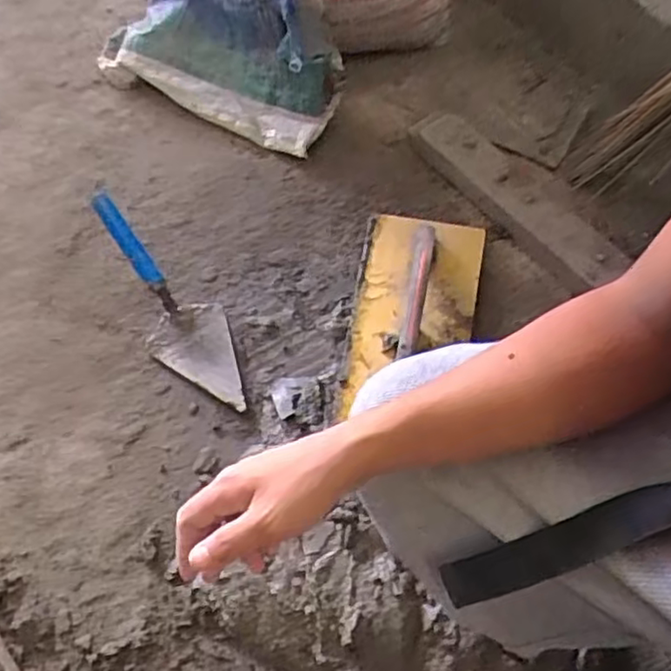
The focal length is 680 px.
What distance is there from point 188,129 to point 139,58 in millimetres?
132

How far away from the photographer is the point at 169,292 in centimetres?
89.8

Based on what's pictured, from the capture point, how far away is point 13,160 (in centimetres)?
101.6

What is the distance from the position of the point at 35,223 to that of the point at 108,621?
556mm

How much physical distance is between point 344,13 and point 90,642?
855 mm

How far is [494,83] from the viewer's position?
1.11m

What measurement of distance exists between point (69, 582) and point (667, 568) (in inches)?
23.75

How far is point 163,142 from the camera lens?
101.6 cm

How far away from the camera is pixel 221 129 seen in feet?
3.36

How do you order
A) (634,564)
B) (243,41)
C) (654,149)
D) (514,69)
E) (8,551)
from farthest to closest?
(514,69), (243,41), (654,149), (8,551), (634,564)

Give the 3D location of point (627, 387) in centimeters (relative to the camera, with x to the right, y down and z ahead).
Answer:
(19.0, 3.4, 43.9)

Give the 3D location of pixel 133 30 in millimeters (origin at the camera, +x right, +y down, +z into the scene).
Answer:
(-314, -473, 1063)

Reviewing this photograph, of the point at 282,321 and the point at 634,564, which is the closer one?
the point at 634,564

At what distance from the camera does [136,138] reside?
1.02m

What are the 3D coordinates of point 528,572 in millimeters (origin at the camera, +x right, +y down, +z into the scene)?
(127, 157, 443)

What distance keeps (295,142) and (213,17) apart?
209mm

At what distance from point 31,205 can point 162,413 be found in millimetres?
390

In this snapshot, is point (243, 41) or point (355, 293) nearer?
point (355, 293)

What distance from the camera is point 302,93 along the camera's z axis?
986mm

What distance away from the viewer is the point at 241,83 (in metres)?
1.04

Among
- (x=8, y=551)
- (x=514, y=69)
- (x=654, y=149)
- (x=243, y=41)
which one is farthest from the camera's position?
(x=514, y=69)

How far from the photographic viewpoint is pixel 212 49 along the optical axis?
3.337 ft
